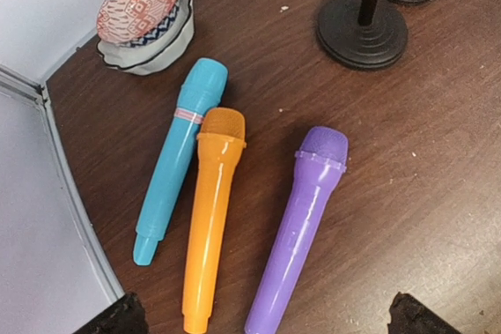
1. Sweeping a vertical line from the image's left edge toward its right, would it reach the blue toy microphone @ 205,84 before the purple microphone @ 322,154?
Yes.
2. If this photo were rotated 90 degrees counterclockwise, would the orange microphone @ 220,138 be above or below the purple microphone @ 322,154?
Below.
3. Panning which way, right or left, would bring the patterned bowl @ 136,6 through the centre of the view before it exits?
Left.
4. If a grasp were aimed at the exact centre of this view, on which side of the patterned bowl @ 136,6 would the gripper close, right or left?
Right.
